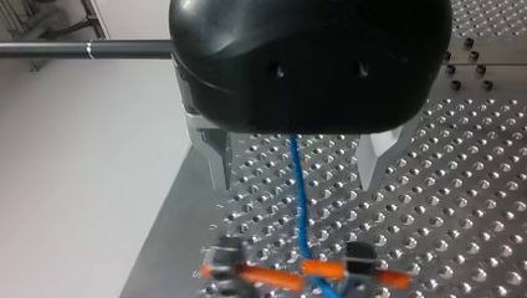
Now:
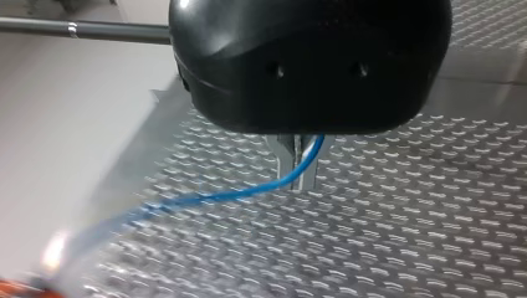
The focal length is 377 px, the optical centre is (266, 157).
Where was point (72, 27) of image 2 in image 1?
[88, 47]
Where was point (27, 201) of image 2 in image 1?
[30, 244]
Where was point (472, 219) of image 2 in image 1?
out of view
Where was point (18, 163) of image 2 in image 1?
[16, 205]
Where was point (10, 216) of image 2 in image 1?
[12, 261]
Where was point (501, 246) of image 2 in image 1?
out of view
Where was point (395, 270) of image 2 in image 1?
out of view
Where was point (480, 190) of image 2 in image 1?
out of view
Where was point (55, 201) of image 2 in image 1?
[59, 242]
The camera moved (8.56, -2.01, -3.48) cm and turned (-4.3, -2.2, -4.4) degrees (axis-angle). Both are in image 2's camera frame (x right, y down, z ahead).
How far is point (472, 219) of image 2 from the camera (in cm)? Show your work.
In image 1: out of view, so can't triangulate
Depth ≈ 30.3 cm
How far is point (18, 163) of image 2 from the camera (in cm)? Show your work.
In image 1: (16, 205)
Lens distortion: small
Without the rotation = (16, 205) rotated by (4.3, 2.2, 4.4) degrees = (36, 158)
Disparity in x = 36 - 18 = 18 px
Pixels from centre = 36 - 266 = -230 px
Depth = (focal length · move right - pixels from centre · move ahead) / disparity = (377 · 8.56 - (-230) · (-3.48)) / 18 = (3227.12 - 800.4) / 18 = 2426.72 / 18 = 134.8 cm
